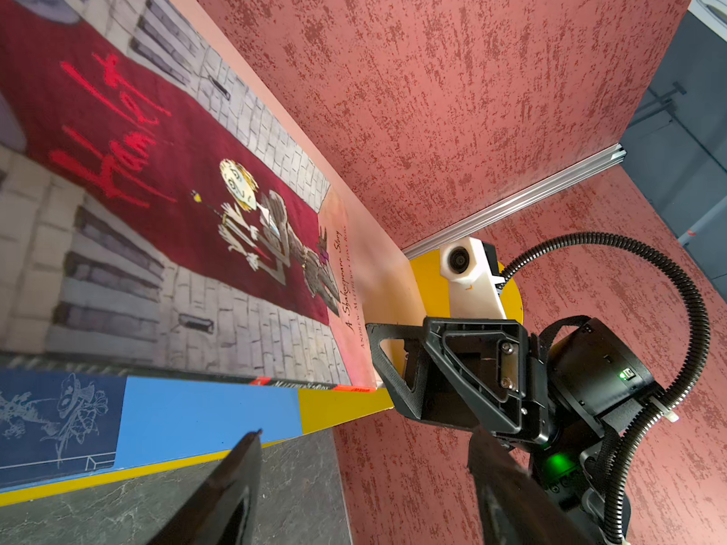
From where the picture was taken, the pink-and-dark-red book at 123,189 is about 3.3 inches away.
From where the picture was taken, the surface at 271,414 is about 18.8 inches away.
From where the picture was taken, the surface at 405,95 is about 18.5 inches away.
